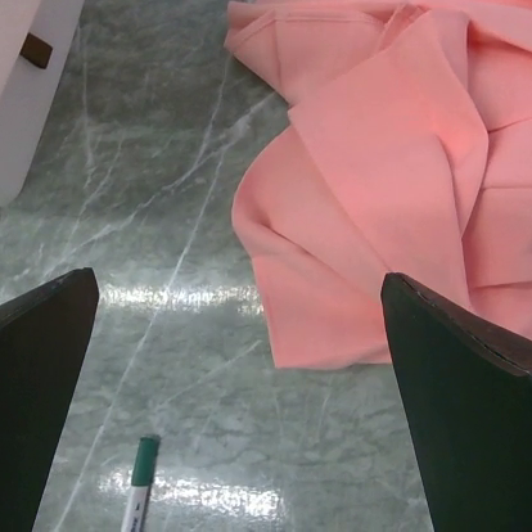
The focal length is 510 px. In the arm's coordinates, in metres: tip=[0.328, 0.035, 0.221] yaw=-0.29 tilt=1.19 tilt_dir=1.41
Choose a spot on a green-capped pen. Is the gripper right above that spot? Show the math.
Green-capped pen: pixel (139, 469)
Going straight down, the gripper lands at: (343, 332)
Gap right in the picture ≈ -0.148 m
Gap up in the picture ≈ -0.091 m
Picture right, in the arm's axes = (cos(yaw), sin(yaw)) = (cos(-0.29), sin(-0.29)) = (0.958, -0.286)
Picture up, in the arm's axes = (-sin(yaw), cos(yaw)) = (0.286, 0.958)
Move = gap right × picture right + gap up × picture up = -0.148 × (0.958, -0.286) + (-0.091) × (0.286, 0.958) = (-0.168, -0.045) m
Target = tip + move = (0.328, 0.035) + (-0.168, -0.045) = (0.160, -0.010) m
Distance to move = √((-0.168)² + (-0.045)²) = 0.174 m
Lined up (within 0.02 m)? 0.174 ≥ 0.02, so no
